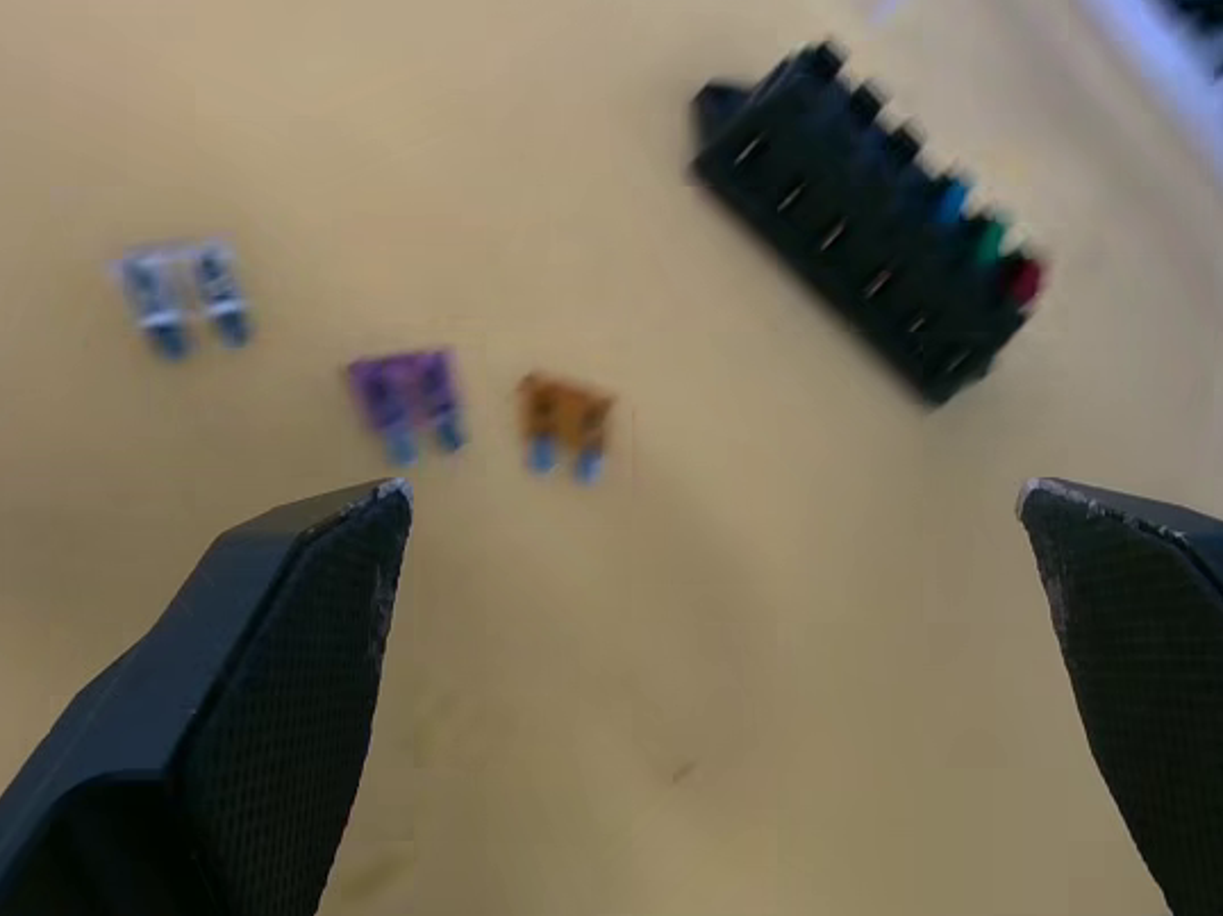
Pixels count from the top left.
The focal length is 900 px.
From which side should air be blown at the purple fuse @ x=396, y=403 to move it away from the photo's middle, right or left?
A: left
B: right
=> B
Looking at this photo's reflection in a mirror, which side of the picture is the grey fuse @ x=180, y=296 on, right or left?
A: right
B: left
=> A
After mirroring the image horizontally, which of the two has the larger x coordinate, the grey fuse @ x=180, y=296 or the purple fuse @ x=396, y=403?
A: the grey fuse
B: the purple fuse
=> A
